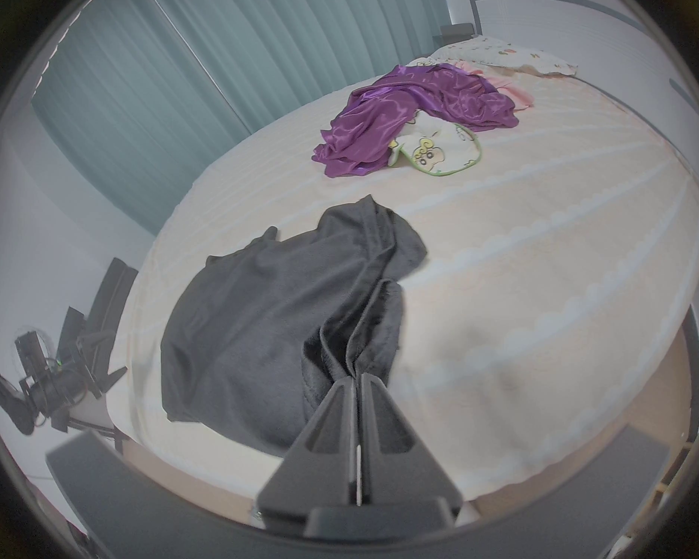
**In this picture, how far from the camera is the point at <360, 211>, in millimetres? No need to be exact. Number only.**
183

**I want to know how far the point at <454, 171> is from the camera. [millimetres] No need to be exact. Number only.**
192

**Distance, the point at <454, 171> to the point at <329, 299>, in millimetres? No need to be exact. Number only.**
204

